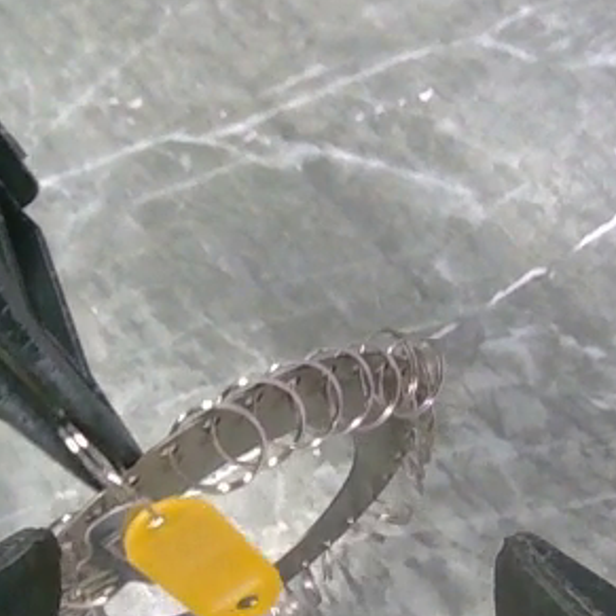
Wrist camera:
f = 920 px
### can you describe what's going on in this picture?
a dark gripper is over a grey, marbled surface with white veins. below it is a metal band lined with lots of small wire rings, and a yellow plastic tag hangs by it. dark gripper parts show at the left and in the bottom corners.

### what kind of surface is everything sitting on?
a grey marble-look surface with white veins

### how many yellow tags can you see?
there's just one yellow tag.

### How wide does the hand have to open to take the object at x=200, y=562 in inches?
0.8 in

